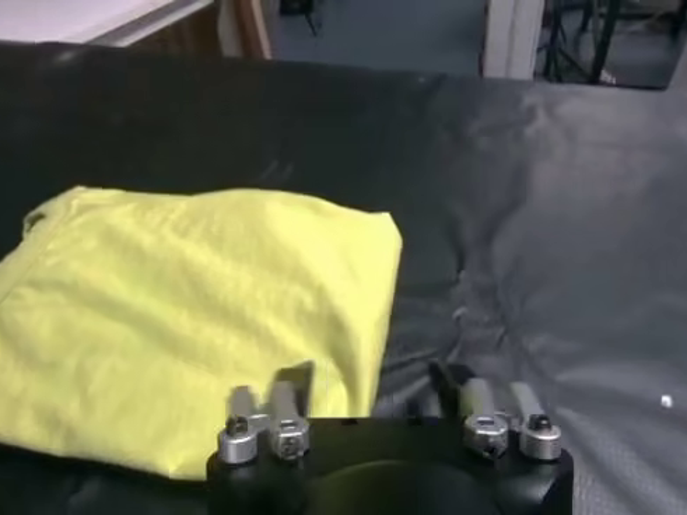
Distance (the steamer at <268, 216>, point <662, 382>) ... not visible
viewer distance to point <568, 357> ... 0.26 metres
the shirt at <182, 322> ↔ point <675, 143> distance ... 0.43 metres
